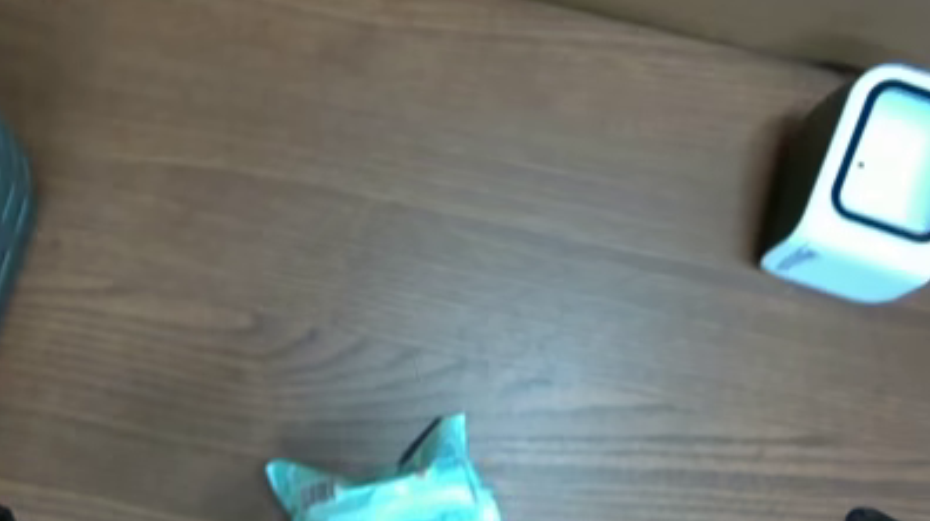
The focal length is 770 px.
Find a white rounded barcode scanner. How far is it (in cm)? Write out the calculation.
Location: (886, 153)
Endpoints: (829, 292), (918, 72)
Size in pixels = sqrt((918 - 829)**2 + (292 - 72)**2) = 237 px
Physical size ~ 13.7 cm
Distance = focal length * physical size / size in pixels = 770 * 13.7 / 237 = 44.5 cm
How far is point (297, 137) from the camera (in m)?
0.492
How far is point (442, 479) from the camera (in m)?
0.415
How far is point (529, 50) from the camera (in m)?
0.519
